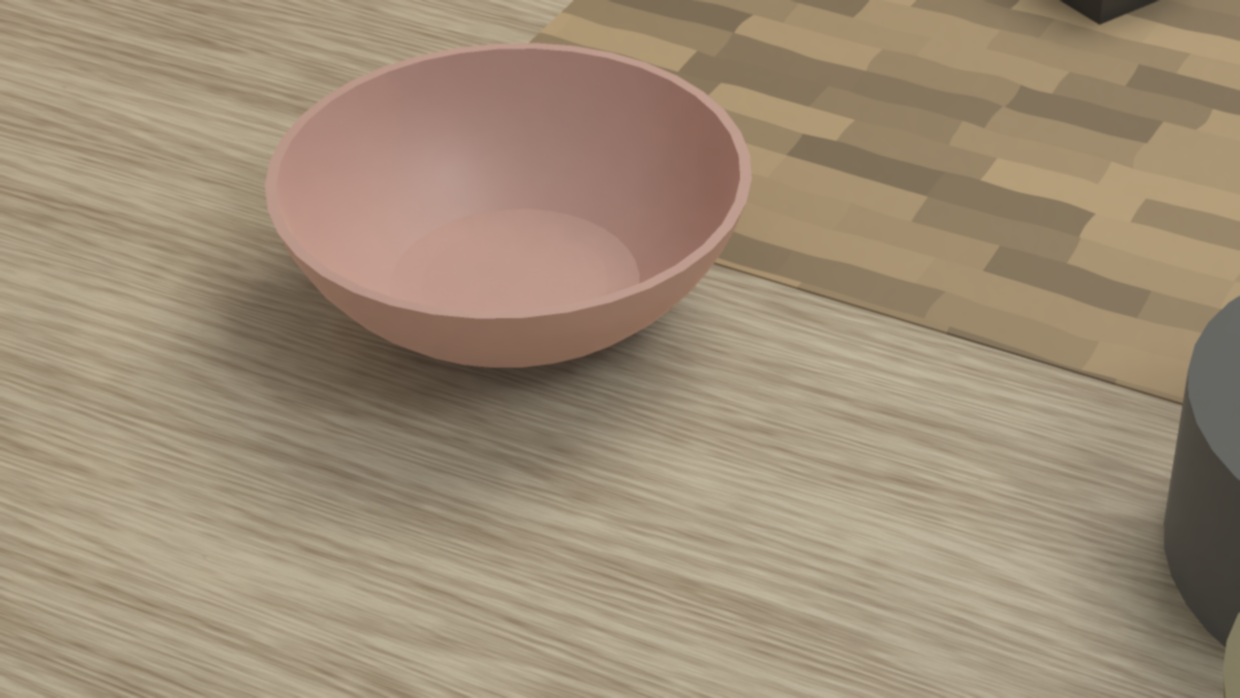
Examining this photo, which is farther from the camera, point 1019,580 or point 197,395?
point 197,395

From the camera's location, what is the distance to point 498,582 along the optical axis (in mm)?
602

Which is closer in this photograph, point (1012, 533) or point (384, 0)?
point (1012, 533)

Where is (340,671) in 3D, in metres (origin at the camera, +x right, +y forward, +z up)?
(-0.065, 0.580, -0.075)

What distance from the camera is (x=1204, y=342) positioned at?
59.2 centimetres

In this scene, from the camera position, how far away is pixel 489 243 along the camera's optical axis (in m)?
0.70

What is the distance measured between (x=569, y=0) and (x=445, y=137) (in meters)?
0.12

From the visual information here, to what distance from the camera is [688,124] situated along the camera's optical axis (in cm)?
69.6

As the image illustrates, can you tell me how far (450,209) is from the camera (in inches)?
28.02

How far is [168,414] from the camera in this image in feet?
2.15

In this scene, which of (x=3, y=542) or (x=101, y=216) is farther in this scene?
(x=101, y=216)

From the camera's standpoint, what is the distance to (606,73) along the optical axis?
710 mm

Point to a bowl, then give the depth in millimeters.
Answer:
(509, 200), 716 millimeters

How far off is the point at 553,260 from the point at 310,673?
0.533 ft

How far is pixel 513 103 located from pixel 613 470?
0.14m

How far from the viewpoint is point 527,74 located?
716 millimetres

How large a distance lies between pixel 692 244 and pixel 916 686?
15.7cm

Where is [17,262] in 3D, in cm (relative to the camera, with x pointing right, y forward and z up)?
(-17.0, 70.8, 2.5)
